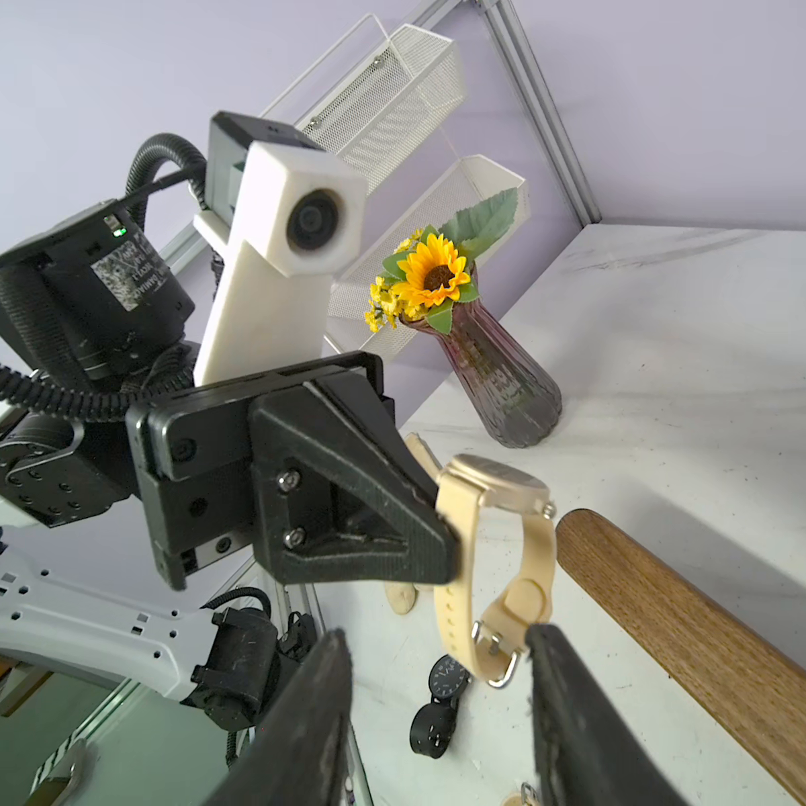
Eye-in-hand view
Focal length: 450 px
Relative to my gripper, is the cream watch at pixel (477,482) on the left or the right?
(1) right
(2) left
1

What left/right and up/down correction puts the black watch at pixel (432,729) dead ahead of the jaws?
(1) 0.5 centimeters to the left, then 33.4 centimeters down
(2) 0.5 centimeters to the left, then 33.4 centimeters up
1

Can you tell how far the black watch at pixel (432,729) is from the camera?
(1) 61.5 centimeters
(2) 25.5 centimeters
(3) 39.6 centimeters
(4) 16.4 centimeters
3

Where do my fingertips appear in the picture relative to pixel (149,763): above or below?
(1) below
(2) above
2

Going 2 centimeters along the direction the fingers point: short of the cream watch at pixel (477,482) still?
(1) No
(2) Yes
2

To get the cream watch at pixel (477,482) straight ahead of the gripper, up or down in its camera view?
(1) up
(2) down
1

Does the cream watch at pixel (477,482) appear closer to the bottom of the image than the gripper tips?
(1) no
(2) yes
1

